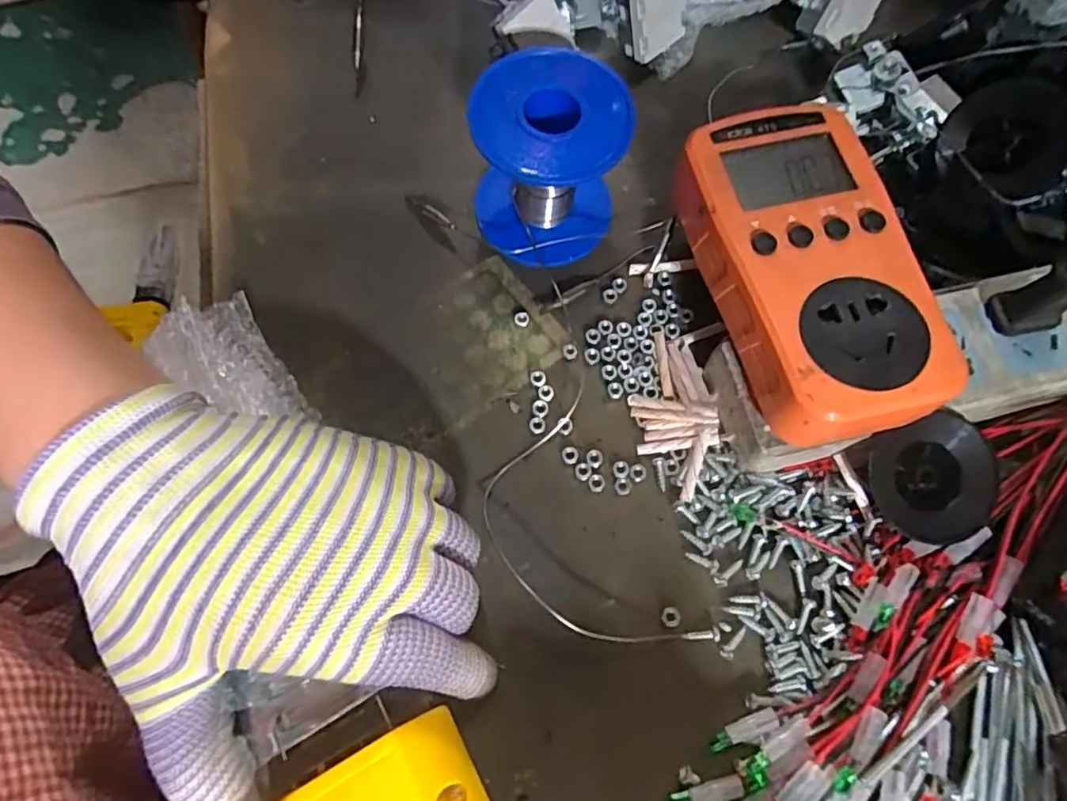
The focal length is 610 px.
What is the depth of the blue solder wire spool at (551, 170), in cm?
26.6
